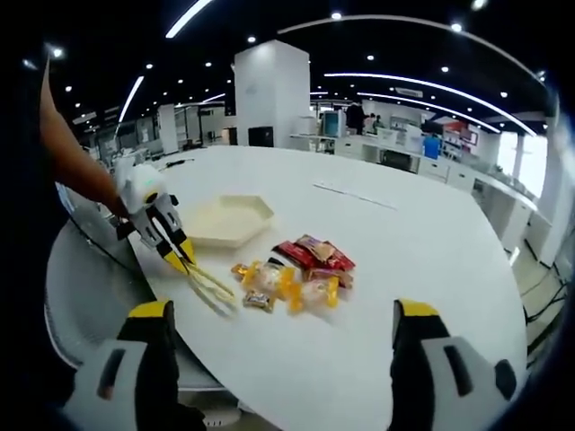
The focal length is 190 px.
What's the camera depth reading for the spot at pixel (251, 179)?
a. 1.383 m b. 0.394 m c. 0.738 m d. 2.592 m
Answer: c
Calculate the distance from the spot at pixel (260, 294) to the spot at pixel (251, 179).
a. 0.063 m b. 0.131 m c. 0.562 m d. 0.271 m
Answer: c
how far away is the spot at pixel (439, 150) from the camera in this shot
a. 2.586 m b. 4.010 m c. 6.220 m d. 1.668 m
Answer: d
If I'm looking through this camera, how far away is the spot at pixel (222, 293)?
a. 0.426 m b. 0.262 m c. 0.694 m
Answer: b
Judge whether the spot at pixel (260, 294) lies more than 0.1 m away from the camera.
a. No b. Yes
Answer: b
